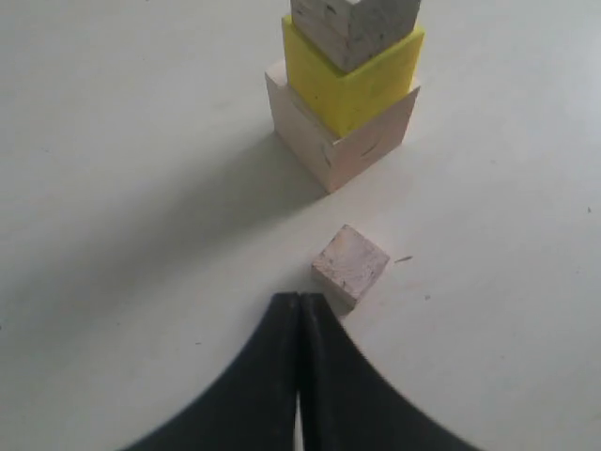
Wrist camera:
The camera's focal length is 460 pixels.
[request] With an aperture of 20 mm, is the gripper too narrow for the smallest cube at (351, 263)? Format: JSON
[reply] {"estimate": true}
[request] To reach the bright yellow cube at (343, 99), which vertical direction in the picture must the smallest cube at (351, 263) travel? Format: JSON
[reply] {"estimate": "up"}
